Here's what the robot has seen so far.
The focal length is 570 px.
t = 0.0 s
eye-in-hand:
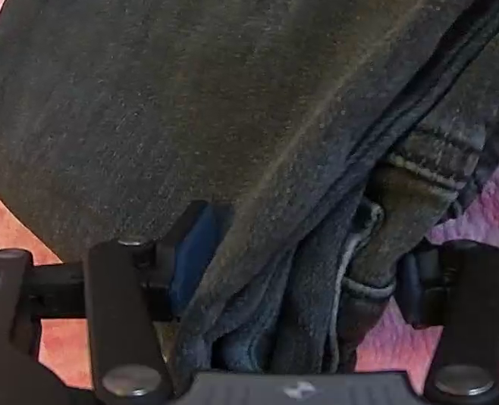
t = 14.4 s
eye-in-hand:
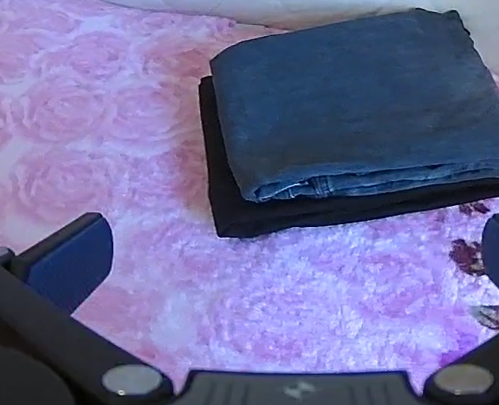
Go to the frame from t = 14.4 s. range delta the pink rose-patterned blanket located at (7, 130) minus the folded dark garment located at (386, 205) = 12.9 centimetres
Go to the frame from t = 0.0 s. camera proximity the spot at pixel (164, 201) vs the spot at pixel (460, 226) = the spot at pixel (460, 226)
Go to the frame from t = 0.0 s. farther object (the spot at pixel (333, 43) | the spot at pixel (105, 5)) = the spot at pixel (105, 5)
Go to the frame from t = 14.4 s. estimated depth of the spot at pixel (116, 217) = 56.7 centimetres
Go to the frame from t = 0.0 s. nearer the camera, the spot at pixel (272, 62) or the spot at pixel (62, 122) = the spot at pixel (272, 62)
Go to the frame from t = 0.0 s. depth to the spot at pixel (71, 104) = 21.5 centimetres
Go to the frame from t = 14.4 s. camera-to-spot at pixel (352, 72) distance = 60.7 centimetres
